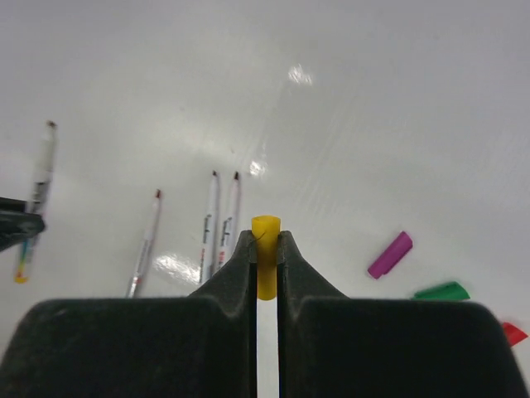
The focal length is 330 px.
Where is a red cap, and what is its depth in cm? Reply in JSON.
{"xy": [513, 332], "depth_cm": 23.3}
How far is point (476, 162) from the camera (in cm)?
24.3
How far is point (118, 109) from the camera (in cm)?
29.5
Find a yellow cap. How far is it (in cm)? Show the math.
Location: (266, 228)
Edge pixels: (266, 215), (266, 300)
Size in the image = 300 - 215 = 85 px
Real size ~ 3.6 cm
Distance from the camera = focal length * real size / size in the image = 330 * 3.6 / 85 = 14.0 cm
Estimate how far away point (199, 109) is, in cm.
28.1
